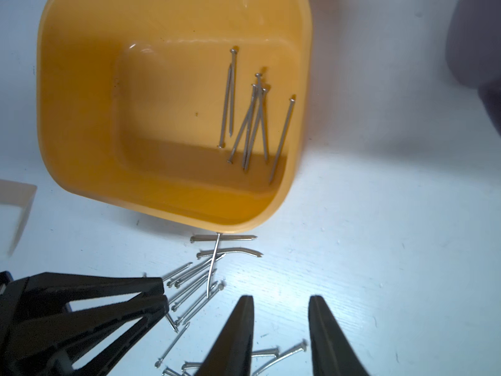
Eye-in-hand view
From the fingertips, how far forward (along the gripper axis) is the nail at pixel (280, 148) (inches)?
4.9in
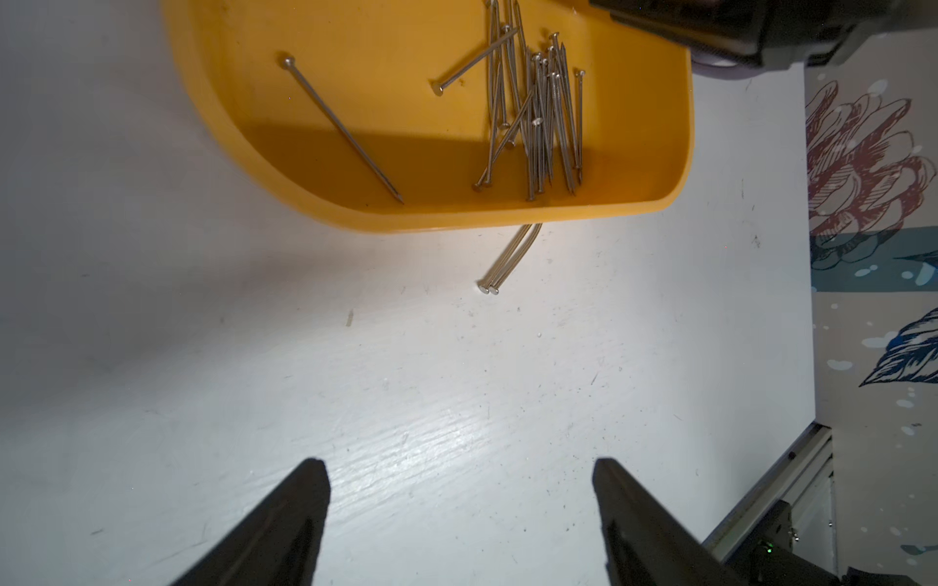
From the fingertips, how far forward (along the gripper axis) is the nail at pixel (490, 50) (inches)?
6.7in
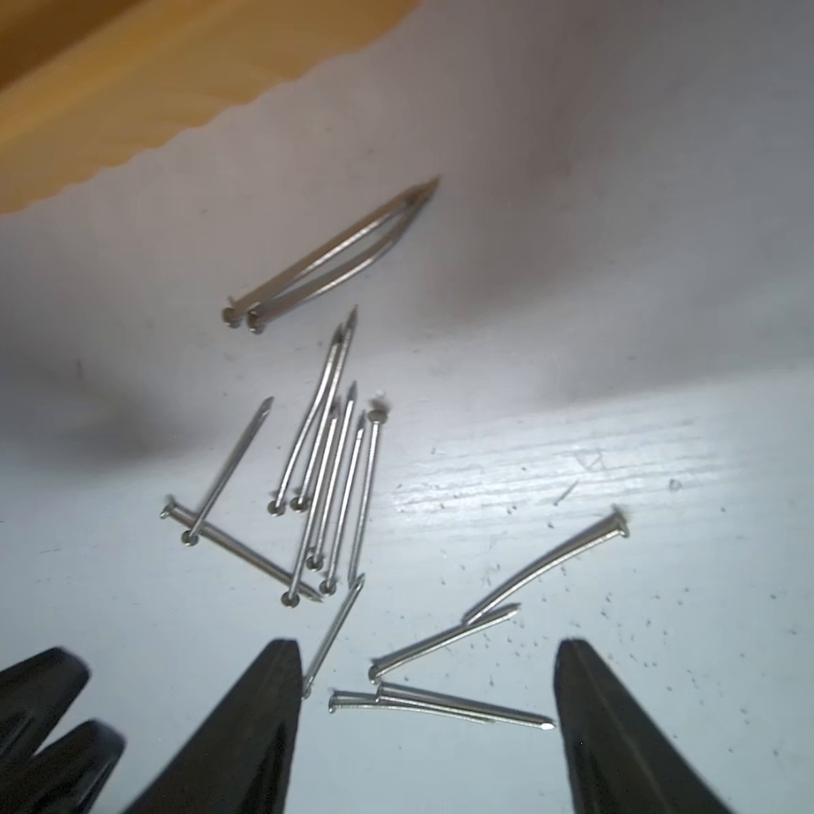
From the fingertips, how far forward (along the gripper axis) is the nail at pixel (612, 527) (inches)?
2.1in
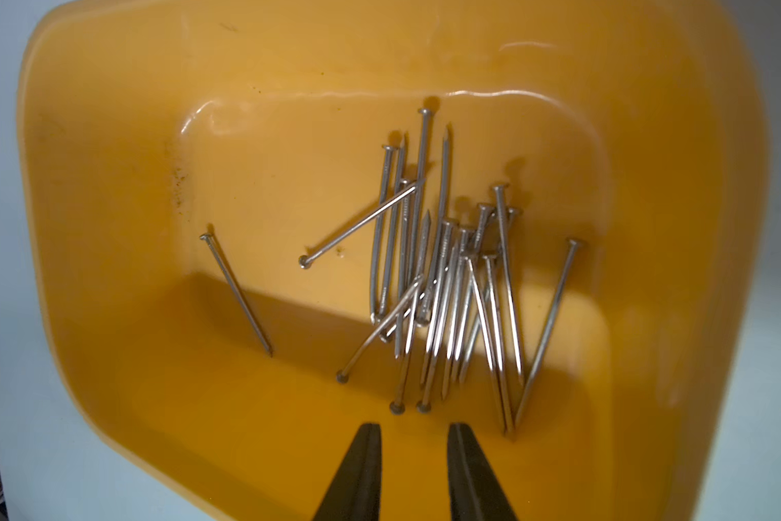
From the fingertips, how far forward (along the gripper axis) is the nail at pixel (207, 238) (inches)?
4.3in
